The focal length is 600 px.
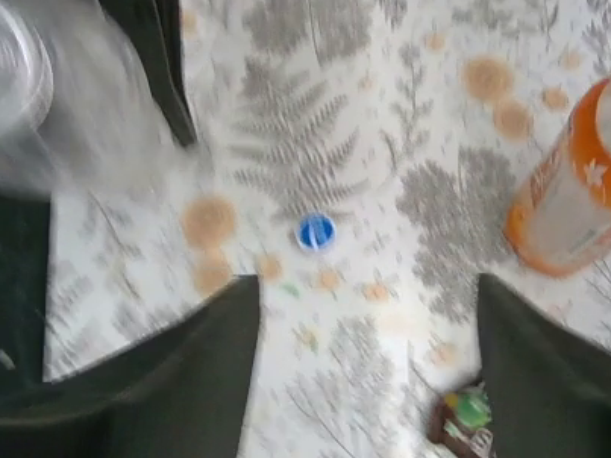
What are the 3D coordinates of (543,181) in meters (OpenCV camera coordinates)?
(0.138, -0.028, 0.331)

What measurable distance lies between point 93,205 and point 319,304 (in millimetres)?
183

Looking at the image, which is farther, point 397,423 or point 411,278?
point 411,278

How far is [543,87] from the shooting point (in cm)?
44.1

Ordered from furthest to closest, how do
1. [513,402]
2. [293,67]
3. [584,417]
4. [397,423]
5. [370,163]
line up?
[293,67] > [370,163] > [397,423] > [513,402] > [584,417]

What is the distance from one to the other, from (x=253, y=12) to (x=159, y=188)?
16.5 cm

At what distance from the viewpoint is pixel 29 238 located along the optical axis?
45.7cm

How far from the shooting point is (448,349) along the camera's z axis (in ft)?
1.29

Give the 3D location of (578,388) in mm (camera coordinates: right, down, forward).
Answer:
(36, 21, 76)

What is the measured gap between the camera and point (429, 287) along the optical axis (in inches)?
16.01

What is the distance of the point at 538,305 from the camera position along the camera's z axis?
1.292 ft

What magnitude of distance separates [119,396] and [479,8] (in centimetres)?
46.8

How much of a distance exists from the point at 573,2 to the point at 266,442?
16.15 inches

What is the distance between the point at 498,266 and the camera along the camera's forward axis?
405mm

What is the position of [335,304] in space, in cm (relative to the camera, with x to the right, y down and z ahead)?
(2.2, 5.1, 41.2)

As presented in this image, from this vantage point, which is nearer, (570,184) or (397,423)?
(570,184)

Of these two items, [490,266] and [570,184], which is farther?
[490,266]

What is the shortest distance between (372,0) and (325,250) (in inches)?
8.47

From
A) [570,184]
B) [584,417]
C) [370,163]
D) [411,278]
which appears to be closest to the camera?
[584,417]

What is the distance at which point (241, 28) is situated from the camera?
0.49 m

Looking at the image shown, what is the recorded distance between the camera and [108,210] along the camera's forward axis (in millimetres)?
452

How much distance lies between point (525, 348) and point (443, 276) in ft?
1.03

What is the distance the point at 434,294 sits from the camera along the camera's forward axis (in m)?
0.41
